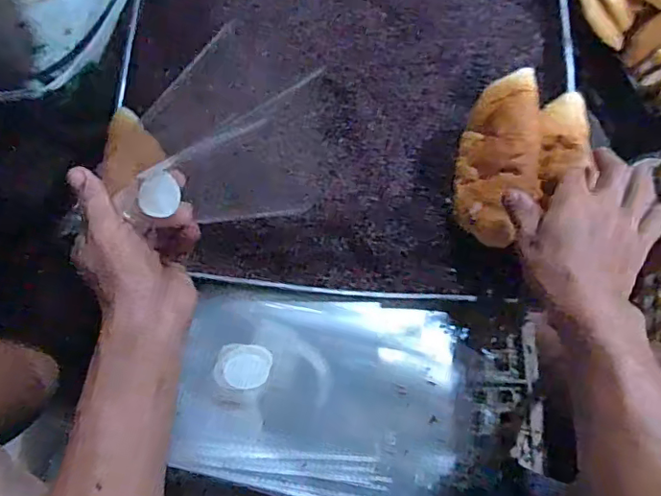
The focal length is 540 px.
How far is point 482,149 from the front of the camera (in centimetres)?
50.9

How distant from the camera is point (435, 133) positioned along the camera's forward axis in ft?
1.774

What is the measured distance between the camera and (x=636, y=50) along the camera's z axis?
0.825m

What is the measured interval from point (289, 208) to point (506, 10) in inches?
12.82

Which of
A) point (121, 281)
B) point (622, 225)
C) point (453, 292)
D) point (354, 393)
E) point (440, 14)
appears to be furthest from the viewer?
point (440, 14)

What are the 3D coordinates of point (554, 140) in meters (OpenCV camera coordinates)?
(0.199, -0.096, 0.508)

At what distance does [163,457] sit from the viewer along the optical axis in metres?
0.315

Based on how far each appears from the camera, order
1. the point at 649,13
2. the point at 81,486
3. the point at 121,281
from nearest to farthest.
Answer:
the point at 81,486
the point at 121,281
the point at 649,13

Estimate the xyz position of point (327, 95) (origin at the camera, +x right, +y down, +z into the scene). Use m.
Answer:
(-0.005, -0.148, 0.528)

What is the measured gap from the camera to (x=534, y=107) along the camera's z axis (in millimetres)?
487

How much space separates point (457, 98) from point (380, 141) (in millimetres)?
89

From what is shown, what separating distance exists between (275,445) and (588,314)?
26.4 centimetres

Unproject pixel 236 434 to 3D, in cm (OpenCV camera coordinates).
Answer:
(-8.2, 16.0, 45.3)

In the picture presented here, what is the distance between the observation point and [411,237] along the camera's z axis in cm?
52.8

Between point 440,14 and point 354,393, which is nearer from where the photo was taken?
point 354,393

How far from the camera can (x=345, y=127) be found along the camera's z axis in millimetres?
528

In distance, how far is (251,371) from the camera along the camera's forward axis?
1.540 feet

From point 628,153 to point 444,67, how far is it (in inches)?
18.20

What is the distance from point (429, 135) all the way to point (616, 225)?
0.193m

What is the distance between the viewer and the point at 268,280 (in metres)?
0.494

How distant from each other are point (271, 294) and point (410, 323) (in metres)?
0.128

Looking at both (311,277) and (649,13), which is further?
(649,13)

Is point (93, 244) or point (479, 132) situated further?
point (479, 132)
